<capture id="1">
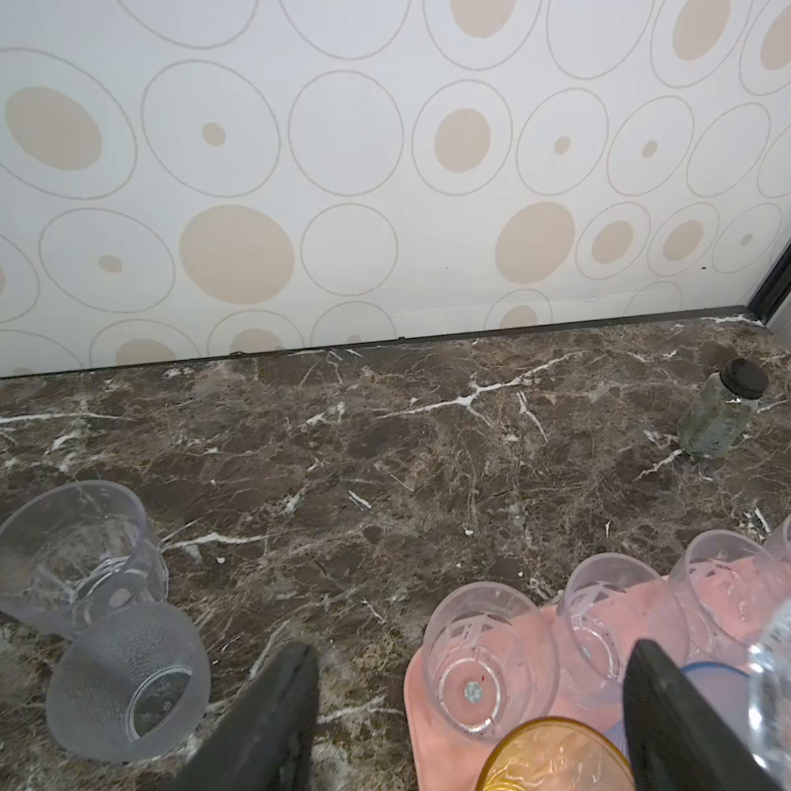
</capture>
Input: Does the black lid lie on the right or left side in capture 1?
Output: Right.
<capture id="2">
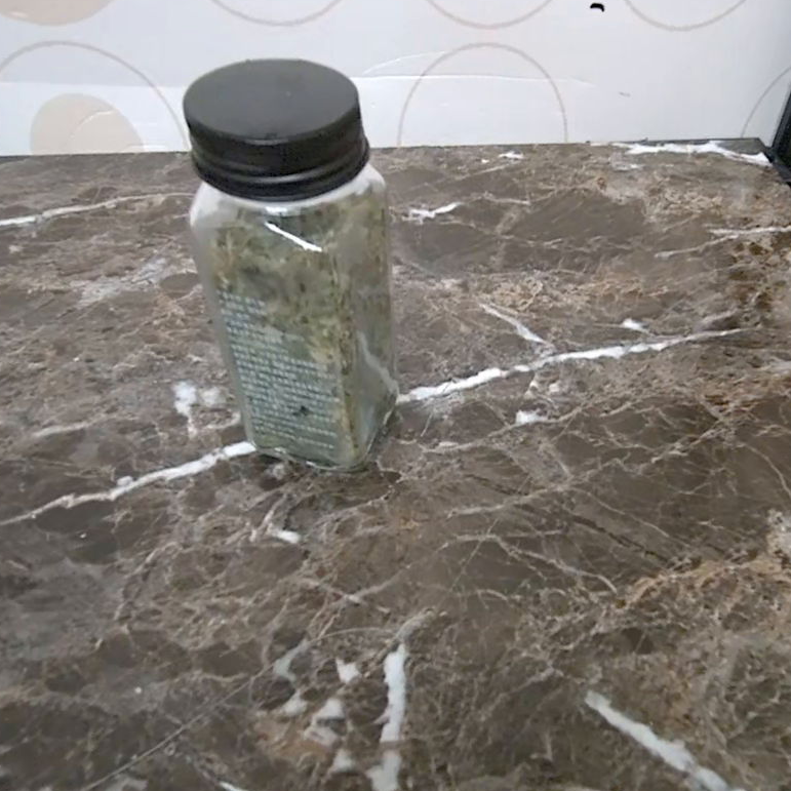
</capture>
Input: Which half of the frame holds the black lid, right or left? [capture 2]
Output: Left.
